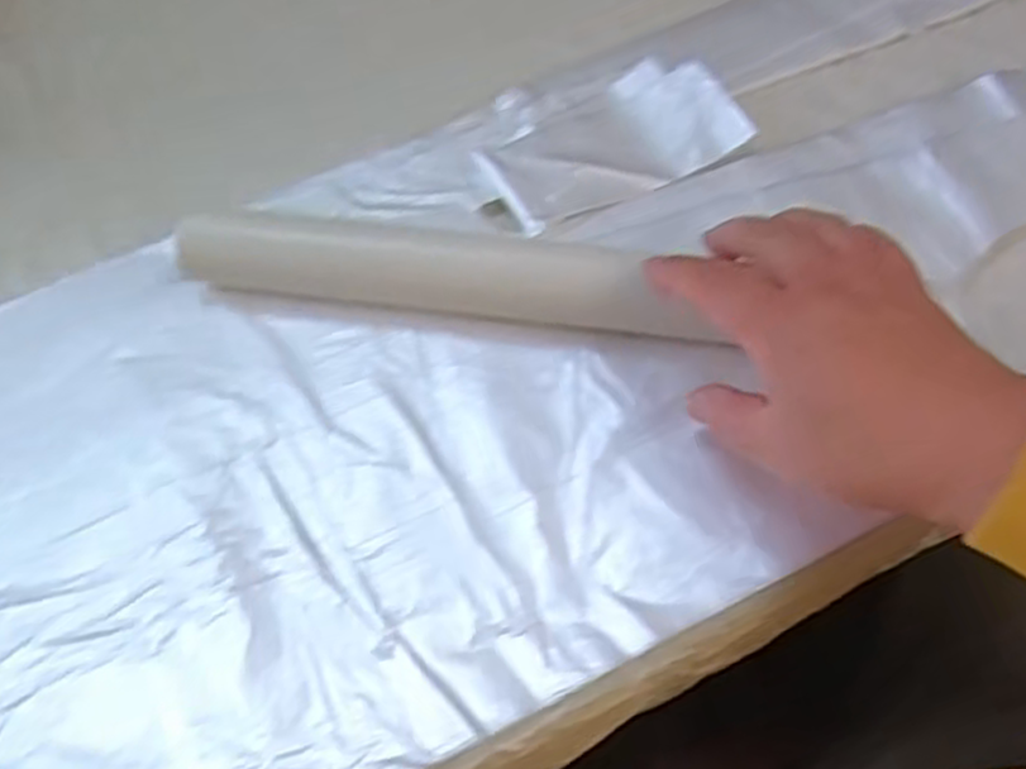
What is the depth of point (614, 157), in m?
0.50
